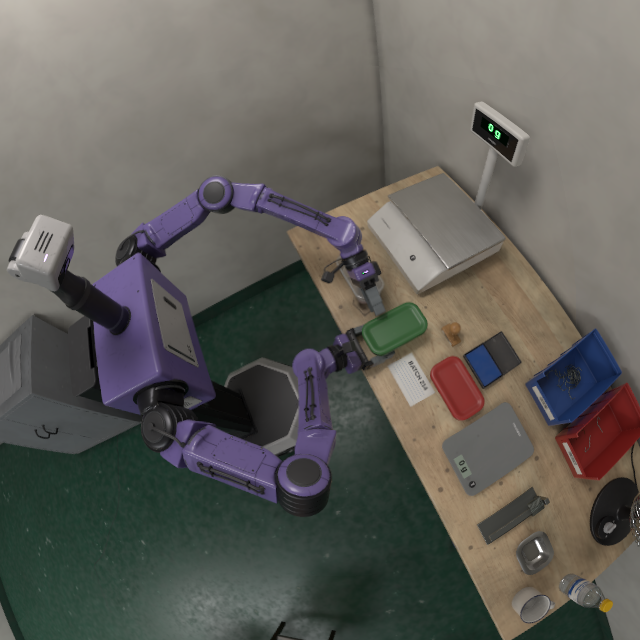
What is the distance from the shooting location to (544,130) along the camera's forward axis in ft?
1.904

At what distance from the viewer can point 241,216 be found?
1.496 metres

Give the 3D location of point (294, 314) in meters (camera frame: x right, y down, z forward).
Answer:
(-0.155, -0.034, 1.986)

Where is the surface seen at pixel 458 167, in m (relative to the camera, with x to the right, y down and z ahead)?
(0.503, -0.554, 1.025)

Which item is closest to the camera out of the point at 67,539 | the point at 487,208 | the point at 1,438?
the point at 487,208

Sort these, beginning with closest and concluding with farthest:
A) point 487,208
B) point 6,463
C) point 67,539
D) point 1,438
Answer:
point 487,208, point 1,438, point 67,539, point 6,463

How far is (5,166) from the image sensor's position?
67.7 cm

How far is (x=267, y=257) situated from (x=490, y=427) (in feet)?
4.857

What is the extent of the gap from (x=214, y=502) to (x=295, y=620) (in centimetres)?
84.7

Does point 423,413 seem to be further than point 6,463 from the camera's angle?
No

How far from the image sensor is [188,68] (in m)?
0.798

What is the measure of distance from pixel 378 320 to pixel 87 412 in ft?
5.335

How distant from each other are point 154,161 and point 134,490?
6.341 feet

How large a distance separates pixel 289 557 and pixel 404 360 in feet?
4.454

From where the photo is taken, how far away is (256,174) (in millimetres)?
1326

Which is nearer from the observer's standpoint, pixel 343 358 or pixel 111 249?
pixel 343 358

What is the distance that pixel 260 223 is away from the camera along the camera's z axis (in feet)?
5.227

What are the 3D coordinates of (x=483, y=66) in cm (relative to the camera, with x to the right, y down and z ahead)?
(44.6, -69.1, 62.1)

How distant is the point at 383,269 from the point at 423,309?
0.177m

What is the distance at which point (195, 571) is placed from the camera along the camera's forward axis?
144.2 centimetres

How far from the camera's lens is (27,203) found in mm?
844

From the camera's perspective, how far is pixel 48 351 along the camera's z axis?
128.1 centimetres
